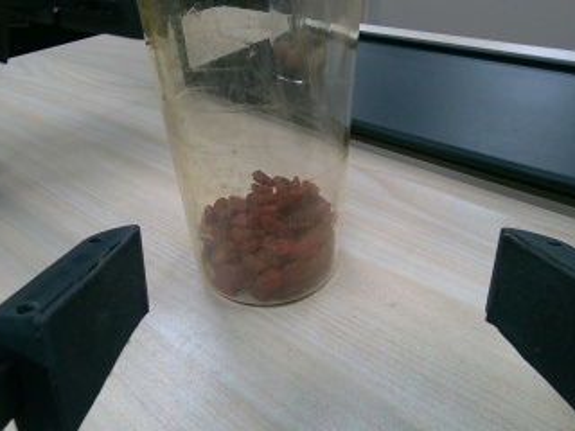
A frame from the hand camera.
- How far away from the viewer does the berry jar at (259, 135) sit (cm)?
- 11.6 centimetres
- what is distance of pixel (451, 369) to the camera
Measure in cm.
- 13.7 centimetres
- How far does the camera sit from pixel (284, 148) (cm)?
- 12.0 centimetres
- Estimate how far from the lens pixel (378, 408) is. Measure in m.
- 0.127 metres
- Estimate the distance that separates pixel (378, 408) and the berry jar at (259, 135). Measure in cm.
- 9.5 centimetres
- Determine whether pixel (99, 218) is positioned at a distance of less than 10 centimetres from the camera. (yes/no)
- No
